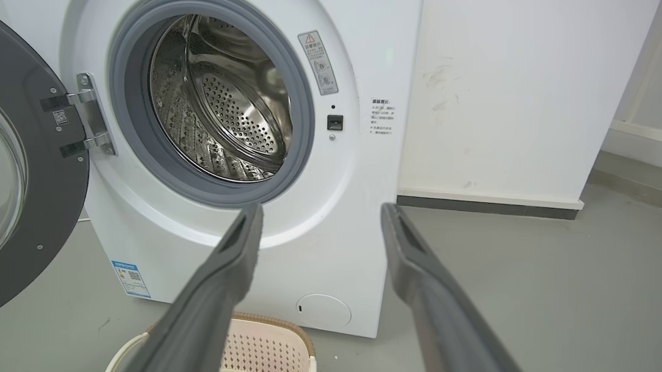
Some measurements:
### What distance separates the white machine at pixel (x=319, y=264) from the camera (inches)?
I'd estimate 21.8 inches.

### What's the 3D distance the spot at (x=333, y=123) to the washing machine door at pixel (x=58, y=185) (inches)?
approx 17.6 inches

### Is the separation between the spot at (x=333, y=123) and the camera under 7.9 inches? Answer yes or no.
no

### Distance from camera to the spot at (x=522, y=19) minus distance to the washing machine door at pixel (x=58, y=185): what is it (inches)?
The gap is 15.0 inches.

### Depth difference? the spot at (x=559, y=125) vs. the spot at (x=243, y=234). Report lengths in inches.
Roughly 33.4 inches.

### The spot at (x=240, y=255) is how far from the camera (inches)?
About 3.4 inches from the camera.

